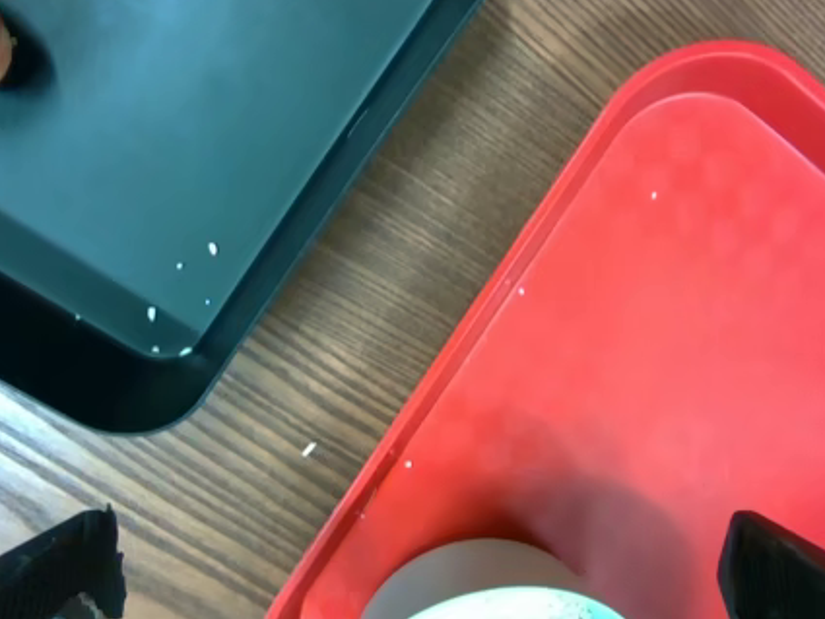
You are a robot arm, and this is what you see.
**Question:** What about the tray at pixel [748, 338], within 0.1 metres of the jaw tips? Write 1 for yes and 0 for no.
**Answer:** 0

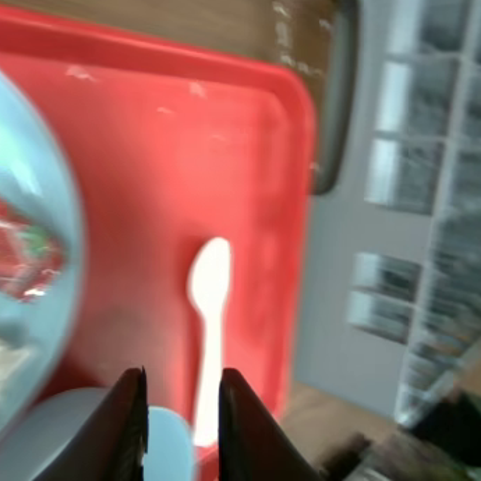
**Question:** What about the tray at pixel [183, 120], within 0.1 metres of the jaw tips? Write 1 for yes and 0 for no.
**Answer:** 0

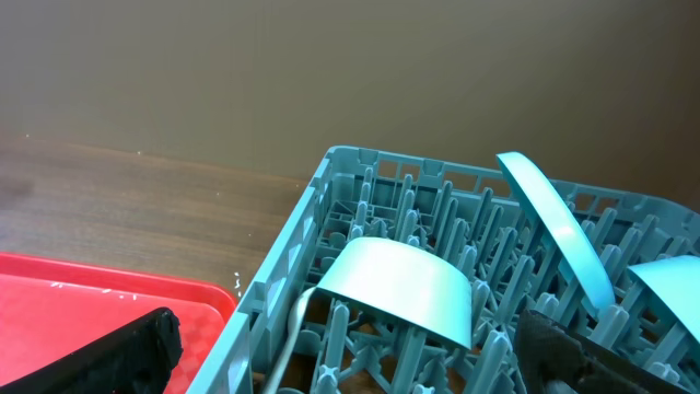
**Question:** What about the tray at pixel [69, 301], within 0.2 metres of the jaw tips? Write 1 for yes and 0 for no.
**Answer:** 0

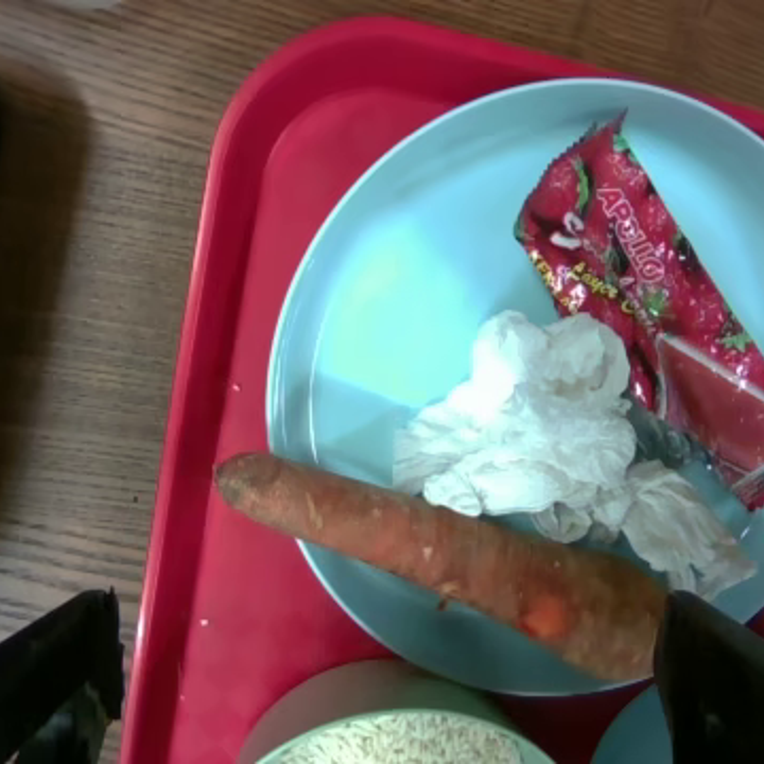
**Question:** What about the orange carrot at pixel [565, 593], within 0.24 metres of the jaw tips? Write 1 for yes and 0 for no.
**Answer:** 1

